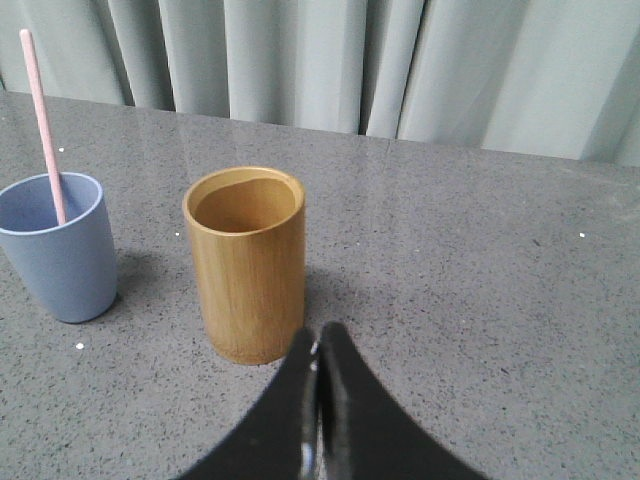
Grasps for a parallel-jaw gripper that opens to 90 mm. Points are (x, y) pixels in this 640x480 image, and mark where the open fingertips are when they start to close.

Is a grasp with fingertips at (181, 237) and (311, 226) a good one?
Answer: Yes

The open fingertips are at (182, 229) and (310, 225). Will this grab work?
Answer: Yes

